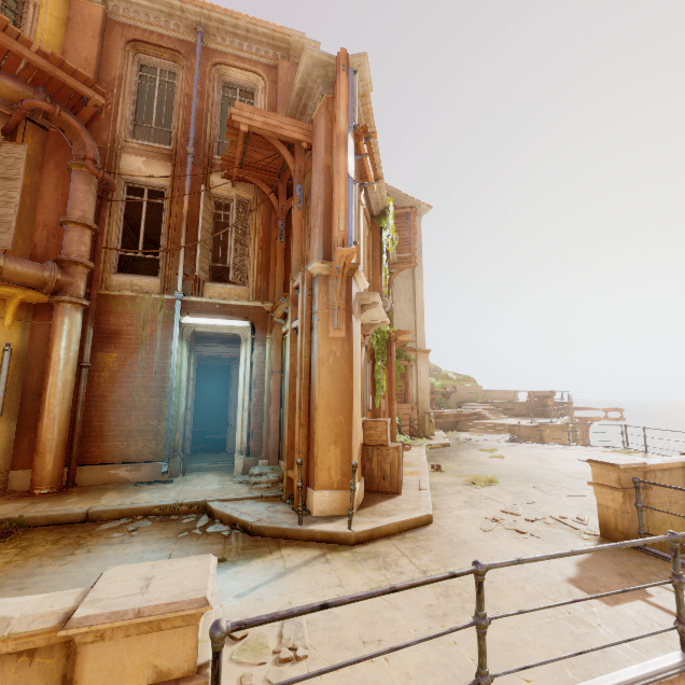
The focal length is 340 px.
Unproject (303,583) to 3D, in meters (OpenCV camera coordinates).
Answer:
(-0.47, 2.86, 4.09)

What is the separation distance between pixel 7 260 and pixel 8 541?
16.6 feet

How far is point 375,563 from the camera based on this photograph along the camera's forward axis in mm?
4571

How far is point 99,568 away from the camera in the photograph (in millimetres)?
4439

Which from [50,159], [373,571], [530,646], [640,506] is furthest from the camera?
[50,159]

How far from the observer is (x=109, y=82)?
924 cm

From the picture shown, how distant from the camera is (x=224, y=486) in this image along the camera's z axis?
305 inches

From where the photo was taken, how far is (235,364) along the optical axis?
12091 millimetres

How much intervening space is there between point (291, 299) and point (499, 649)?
6063mm

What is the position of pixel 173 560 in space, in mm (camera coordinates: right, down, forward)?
(-1041, 1349, 2134)

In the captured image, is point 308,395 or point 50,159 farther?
point 50,159

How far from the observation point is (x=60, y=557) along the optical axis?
4.73 metres

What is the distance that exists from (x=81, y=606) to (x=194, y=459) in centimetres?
902

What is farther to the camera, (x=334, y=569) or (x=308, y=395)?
(x=308, y=395)

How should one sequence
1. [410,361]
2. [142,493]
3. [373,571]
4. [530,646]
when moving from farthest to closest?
[410,361], [142,493], [373,571], [530,646]

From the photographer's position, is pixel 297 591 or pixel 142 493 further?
pixel 142 493

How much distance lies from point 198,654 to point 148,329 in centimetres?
810

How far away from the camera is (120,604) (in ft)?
5.52

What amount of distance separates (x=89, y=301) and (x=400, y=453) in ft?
26.0

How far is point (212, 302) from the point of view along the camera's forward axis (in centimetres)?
911

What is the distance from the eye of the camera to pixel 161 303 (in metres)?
8.74

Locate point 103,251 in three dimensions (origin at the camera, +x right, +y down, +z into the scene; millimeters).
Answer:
(-6010, -2290, 8710)

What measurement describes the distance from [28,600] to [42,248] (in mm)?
8979
